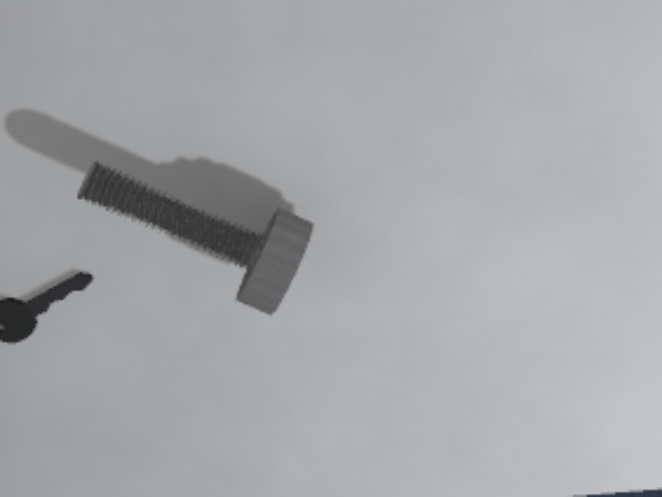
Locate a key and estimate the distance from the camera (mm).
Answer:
[26, 312], 461 mm

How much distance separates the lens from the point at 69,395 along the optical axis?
482 mm

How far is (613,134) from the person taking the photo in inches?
16.02

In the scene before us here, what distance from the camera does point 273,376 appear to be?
18.51 inches

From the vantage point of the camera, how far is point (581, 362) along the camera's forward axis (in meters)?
0.455

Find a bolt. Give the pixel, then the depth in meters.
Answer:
[257, 254], 0.414 meters

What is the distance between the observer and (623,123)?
1.327 feet

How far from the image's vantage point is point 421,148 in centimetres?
41.7
